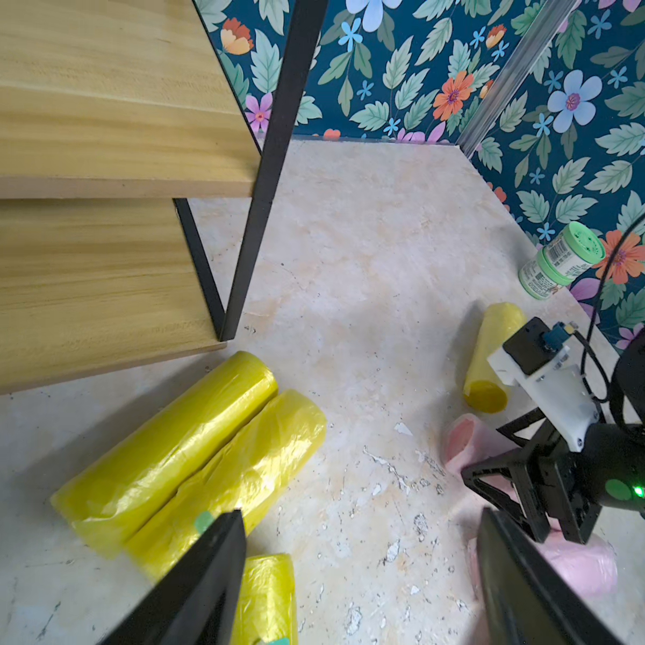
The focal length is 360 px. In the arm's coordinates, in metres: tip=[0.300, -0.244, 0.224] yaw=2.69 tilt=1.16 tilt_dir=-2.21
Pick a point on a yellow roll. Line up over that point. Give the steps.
Yellow roll: at (122, 489)
Spot straight below the gripper: (246, 586)
Offset right in the picture ≈ -0.086 m
Offset up in the picture ≈ 0.039 m
Picture right, in the arm's axes = (cos(yaw), sin(yaw)) = (cos(2.69), sin(2.69)) = (-0.900, 0.436)
Picture up, in the arm's axes = (-sin(yaw), cos(yaw)) = (-0.436, -0.900)
Move = offset right × picture right + offset up × picture up = -0.086 × (-0.900, 0.436) + 0.039 × (-0.436, -0.900) = (0.060, -0.073) m
New position = tip + move = (0.300, -0.244) + (0.060, -0.073) = (0.360, -0.317) m
Distance to move = √(0.060² + (-0.073)²) = 0.094 m
Already lined up (within 0.02 m)? 0.094 ≥ 0.02, so no
